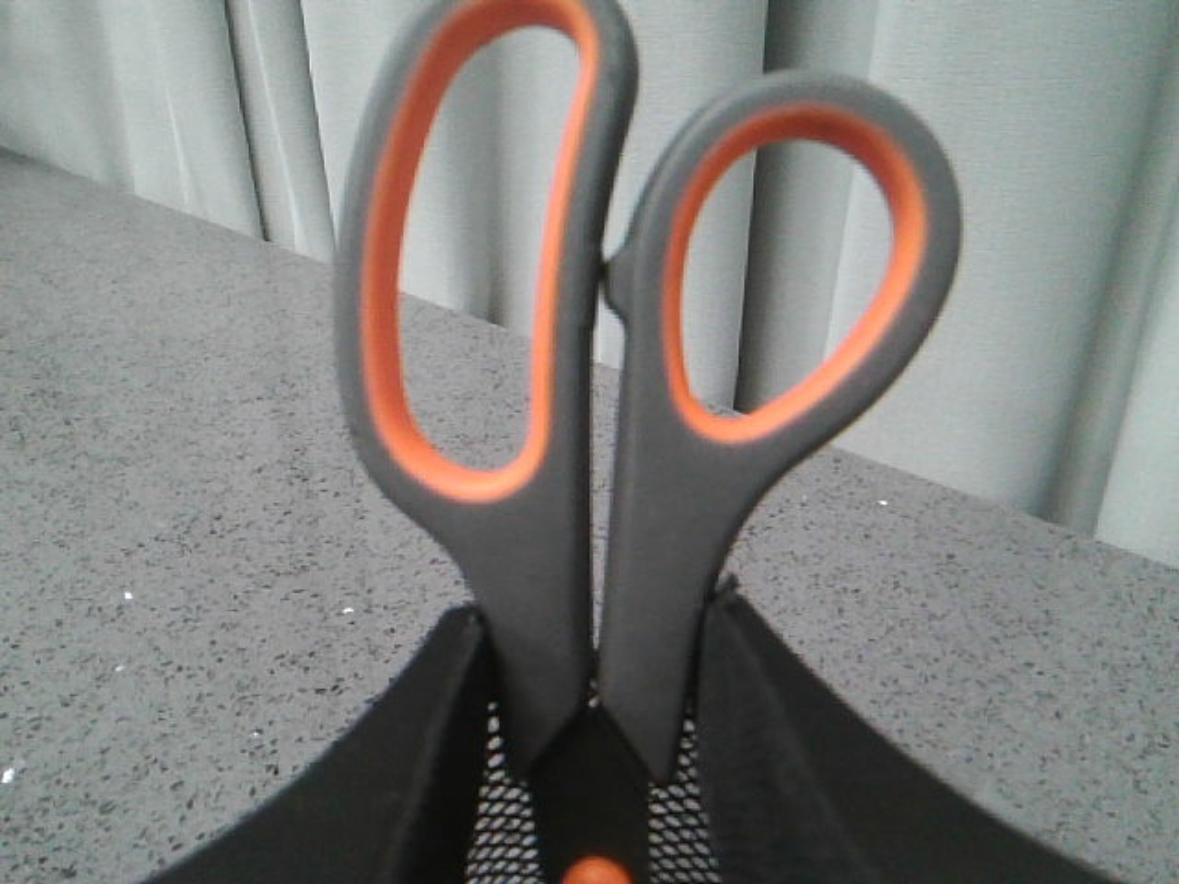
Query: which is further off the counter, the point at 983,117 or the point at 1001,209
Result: point at 983,117
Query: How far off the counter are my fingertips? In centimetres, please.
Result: 11.9
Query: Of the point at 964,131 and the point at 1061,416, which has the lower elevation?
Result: point at 1061,416
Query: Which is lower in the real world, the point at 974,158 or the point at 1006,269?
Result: point at 1006,269
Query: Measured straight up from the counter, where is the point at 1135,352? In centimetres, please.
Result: 7.2
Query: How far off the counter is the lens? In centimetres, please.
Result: 20.6
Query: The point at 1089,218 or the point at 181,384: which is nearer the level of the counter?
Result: point at 181,384
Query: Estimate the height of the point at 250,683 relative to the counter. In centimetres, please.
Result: 0.0
